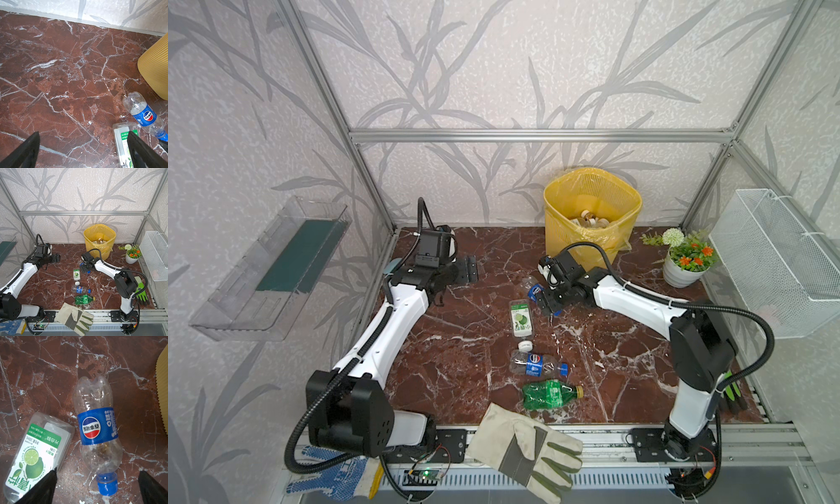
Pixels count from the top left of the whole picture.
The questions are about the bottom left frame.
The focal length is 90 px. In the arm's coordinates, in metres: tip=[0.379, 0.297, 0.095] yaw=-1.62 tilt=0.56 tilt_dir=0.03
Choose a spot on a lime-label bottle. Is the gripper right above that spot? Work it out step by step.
Lime-label bottle: pixel (38, 449)
Where the gripper would land: (96, 464)
Error right in the image ~ -0.088 m
Error up in the image ~ 0.015 m
Image right, in the arm's axes = (cos(yaw), sin(yaw)) = (cos(-1.62), sin(-1.62)) = (-0.049, -0.999)
Image up, in the arm's axes = (-sin(yaw), cos(yaw)) = (0.999, -0.049)
Move = error right * image right + error up * image up = -0.088 * (-0.049, -0.999) + 0.015 * (0.999, -0.049) = (0.019, 0.087) m
Target = tip + move = (0.379, 0.297) + (0.019, 0.087) = (0.398, 0.384) m
Length of the move = sqrt(0.019**2 + 0.087**2) = 0.089 m
Lined up (within 0.02 m)? 0.089 >= 0.02, so no
